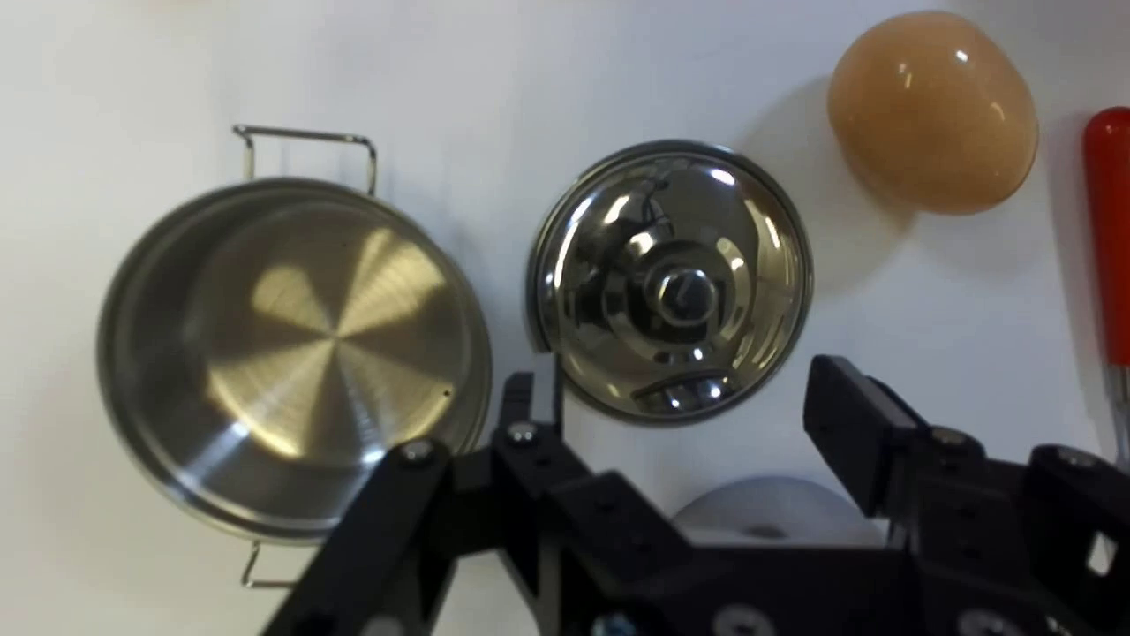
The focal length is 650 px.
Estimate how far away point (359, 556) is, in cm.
9.2
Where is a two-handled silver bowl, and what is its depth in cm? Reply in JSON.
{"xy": [308, 335], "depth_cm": 19.3}
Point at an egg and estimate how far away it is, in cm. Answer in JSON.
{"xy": [935, 115], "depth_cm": 16.7}
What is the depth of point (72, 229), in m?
0.191
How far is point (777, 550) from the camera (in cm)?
9.7
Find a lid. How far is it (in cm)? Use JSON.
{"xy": [670, 282], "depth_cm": 17.3}
